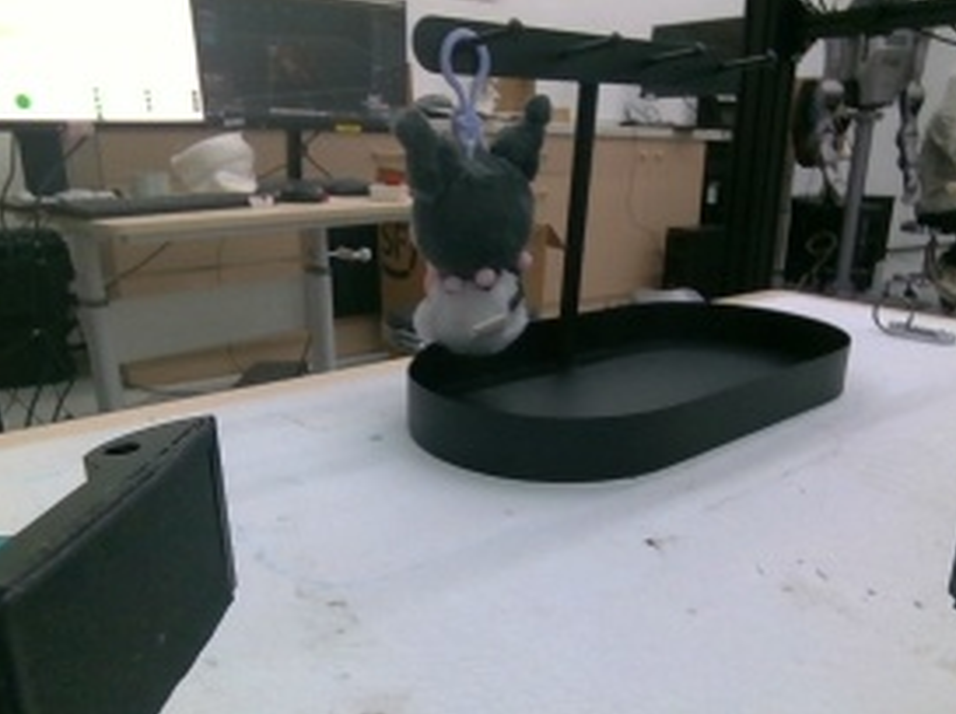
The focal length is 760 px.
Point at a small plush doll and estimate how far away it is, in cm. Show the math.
Pixel: (470, 180)
Endpoints: (475, 144), (494, 353)
Span in pixels = sqrt((494 - 475)**2 + (353 - 144)**2) = 210 px
Actual span ~ 10.7 cm
Distance from the camera = focal length * actual span / span in pixels = 760 * 10.7 / 210 = 38.7 cm
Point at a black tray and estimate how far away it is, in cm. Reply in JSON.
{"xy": [625, 386], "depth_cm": 45.9}
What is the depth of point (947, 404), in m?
0.438
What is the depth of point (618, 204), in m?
3.330
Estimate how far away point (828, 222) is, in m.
3.610
